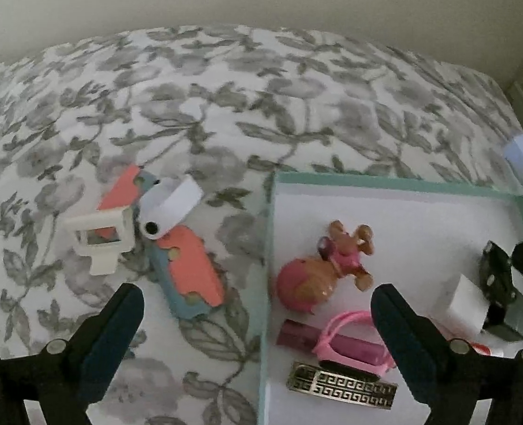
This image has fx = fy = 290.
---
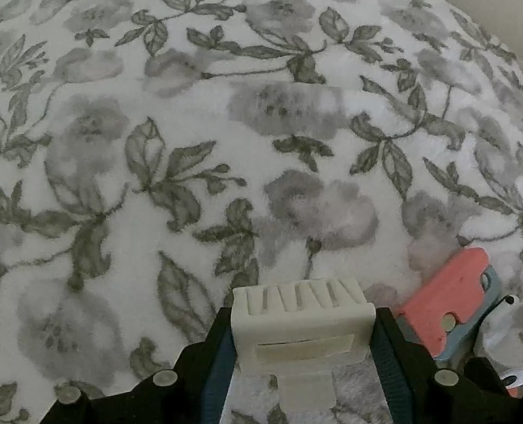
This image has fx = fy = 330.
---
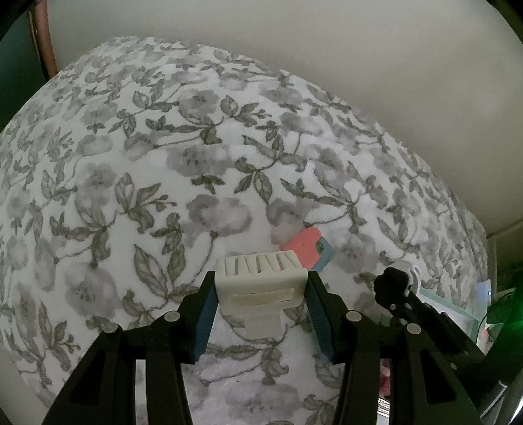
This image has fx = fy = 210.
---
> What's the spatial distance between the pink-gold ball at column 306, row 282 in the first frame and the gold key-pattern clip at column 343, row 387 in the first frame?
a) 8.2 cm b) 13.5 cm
a)
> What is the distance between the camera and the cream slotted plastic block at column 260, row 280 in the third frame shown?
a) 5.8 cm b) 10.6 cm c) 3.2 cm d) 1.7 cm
b)
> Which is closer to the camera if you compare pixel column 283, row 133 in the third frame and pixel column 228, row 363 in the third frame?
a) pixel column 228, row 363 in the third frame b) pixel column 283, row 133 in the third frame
a)
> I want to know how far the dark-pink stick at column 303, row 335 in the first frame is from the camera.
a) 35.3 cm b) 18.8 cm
b)
